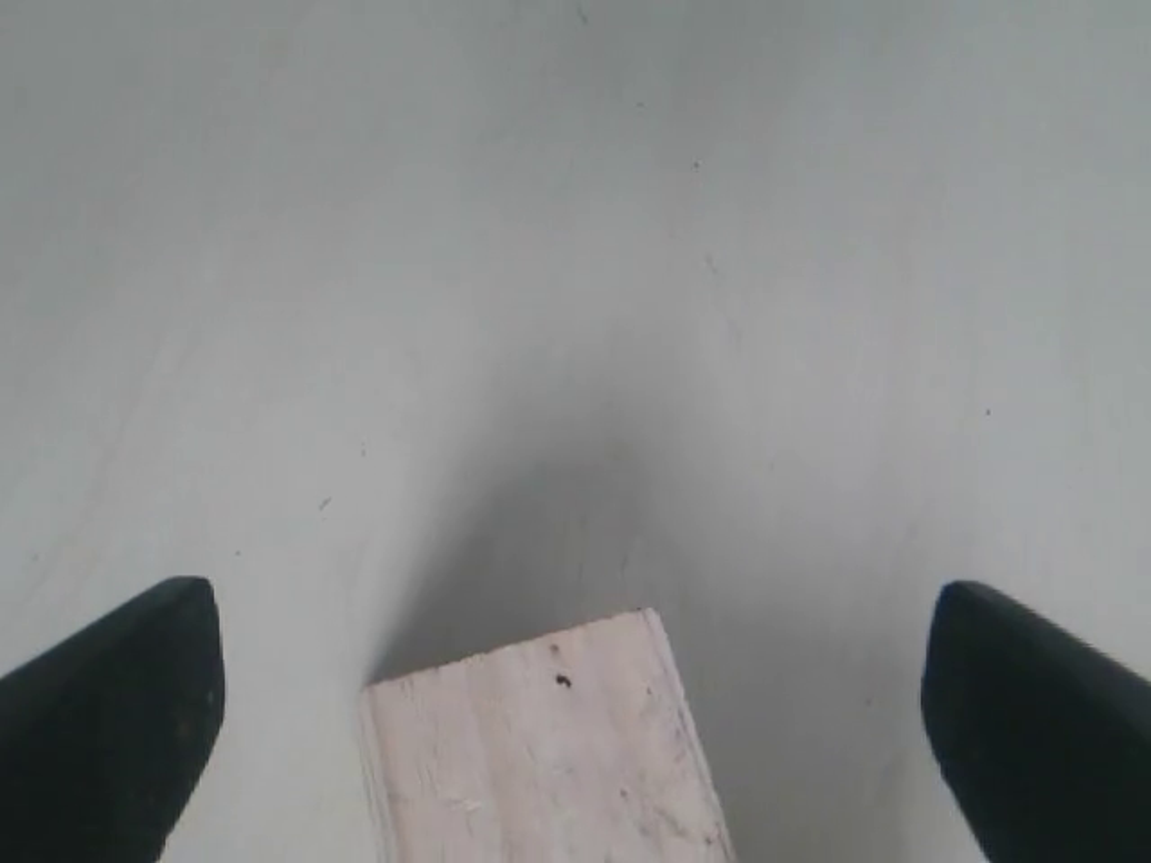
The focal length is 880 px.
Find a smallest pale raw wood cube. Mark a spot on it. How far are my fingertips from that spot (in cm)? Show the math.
Where the fingertips would meet: pixel (568, 632), depth ~ 12.0 cm
Smallest pale raw wood cube: pixel (545, 750), depth ~ 16.9 cm
Ahead = object depth - fingertip depth = 16.9 - 12.0 = 4.9 cm
Right of the fingertips ~ -0.5 cm
Down from the fingertips ~ 3.5 cm
Distance = sqrt(ahead**2 + right**2 + down**2) = sqrt(4.9**2 + (-0.5)**2 + 3.5**2) = 6.0 cm
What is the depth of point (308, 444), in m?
0.242
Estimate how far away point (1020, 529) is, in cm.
28.8
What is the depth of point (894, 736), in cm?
25.0
